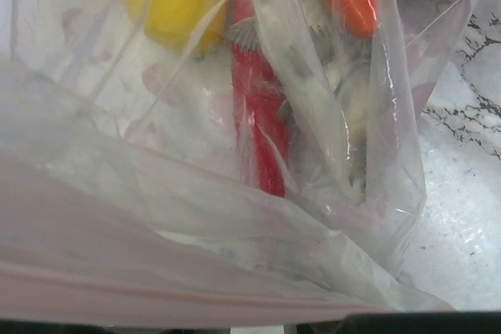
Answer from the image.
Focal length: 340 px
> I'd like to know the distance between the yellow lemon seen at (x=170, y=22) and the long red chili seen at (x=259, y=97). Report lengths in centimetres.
6.5 centimeters
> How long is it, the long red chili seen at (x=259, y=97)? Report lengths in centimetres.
6.9 centimeters
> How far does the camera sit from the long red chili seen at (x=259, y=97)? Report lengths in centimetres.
16.9 centimeters
